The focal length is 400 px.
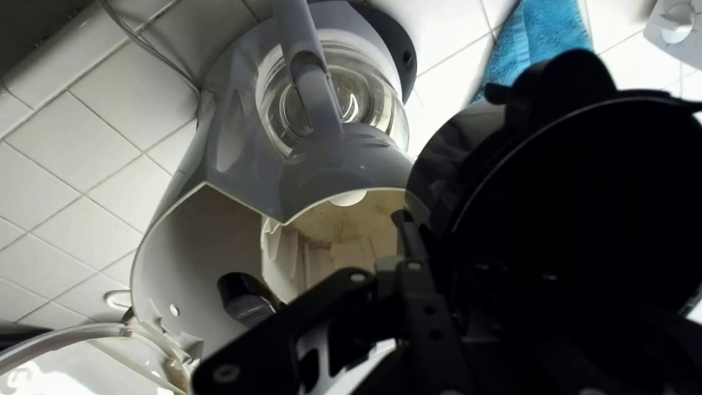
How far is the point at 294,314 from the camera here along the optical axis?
0.341ft

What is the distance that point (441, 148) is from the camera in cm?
16.4

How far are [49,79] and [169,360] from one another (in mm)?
352

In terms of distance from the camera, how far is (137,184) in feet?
1.793

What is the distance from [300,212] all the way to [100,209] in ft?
1.556

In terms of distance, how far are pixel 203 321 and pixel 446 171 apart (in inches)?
9.85

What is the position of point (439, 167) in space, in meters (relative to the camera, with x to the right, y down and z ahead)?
(0.034, -0.013, 0.157)

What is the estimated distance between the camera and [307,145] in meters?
0.302

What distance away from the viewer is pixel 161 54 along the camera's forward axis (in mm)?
429

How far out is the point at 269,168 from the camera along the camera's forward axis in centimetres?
27.2

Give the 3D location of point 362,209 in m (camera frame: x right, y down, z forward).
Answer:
(0.008, 0.008, 0.354)

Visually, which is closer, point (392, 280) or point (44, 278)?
point (392, 280)

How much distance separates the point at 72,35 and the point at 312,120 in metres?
0.305

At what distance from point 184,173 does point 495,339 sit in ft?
0.686

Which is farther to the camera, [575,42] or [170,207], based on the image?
[575,42]

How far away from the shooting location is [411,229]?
0.158 metres

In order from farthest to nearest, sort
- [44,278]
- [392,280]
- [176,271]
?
1. [44,278]
2. [176,271]
3. [392,280]

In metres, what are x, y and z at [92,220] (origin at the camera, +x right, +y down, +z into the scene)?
(-0.372, 0.029, 0.574)

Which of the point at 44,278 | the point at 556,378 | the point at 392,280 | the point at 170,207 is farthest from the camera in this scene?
the point at 44,278

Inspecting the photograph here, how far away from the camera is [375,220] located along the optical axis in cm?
35.8

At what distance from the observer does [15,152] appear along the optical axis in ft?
1.616

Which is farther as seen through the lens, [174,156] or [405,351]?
[174,156]

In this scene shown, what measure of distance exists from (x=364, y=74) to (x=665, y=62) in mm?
437
